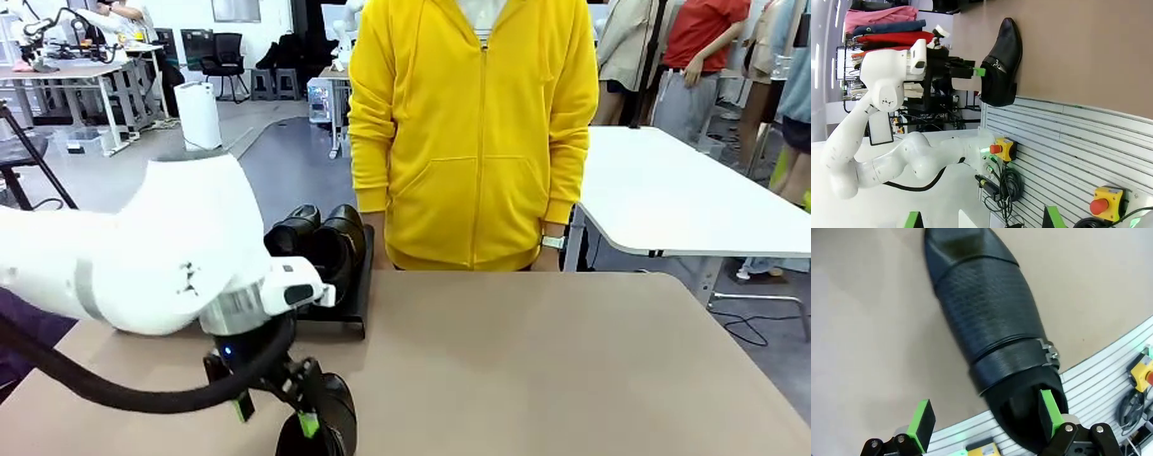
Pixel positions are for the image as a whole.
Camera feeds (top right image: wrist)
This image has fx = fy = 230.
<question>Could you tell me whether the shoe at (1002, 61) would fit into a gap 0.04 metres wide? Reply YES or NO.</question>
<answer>NO.</answer>
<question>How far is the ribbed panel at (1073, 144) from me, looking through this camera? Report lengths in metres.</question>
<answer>Close to 0.662 metres.</answer>
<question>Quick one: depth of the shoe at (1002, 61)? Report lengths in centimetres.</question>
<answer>I'd estimate 60.8 centimetres.</answer>
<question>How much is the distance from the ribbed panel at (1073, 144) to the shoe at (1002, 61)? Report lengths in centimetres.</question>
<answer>The distance is about 32.7 centimetres.</answer>
